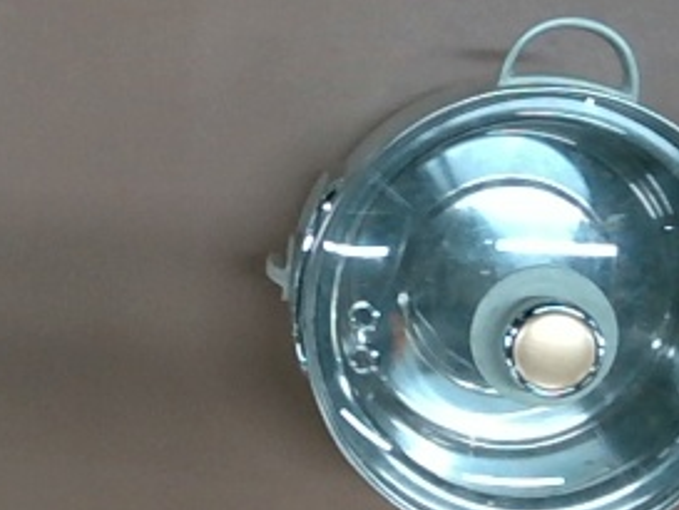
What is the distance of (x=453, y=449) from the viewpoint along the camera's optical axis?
1.819 feet

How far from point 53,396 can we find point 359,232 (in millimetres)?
264

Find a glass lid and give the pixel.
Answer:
(538, 342)

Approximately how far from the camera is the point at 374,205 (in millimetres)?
509

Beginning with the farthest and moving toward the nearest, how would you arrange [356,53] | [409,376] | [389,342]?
[356,53], [409,376], [389,342]

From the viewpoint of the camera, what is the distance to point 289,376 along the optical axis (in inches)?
25.21

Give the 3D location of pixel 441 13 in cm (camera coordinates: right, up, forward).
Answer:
(6.4, 15.2, 60.3)

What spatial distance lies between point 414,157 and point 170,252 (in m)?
0.206

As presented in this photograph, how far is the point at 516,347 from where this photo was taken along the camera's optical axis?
1.479 ft

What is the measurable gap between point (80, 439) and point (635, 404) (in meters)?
0.359

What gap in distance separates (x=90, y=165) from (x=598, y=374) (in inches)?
13.72

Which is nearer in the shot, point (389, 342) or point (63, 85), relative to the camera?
point (389, 342)

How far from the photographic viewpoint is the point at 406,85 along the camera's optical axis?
0.610 m

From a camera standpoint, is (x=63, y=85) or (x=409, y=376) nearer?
(x=409, y=376)

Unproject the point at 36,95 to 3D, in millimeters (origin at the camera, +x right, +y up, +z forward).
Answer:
(-197, 103, 618)

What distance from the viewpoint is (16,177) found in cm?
62.7

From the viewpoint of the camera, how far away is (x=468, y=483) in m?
0.543

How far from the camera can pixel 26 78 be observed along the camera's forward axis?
0.617 metres
